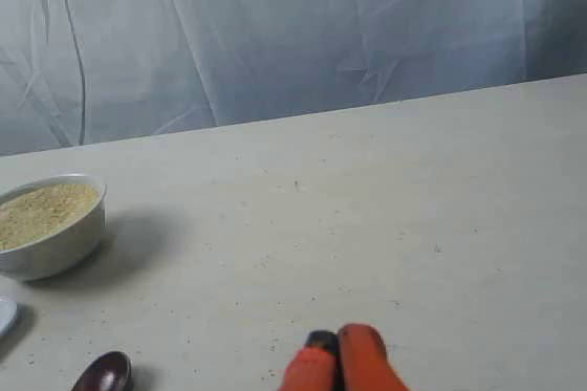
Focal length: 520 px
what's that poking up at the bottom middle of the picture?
reddish-orange gripper fingers

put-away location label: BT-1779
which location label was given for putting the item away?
the put-away location label is BT-1779.

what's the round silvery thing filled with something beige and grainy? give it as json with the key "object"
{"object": "bowl"}

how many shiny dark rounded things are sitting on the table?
there's just one.

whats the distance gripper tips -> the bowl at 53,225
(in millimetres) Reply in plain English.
From the end effector fingertips to the bowl at 53,225 it is 422 millimeters.

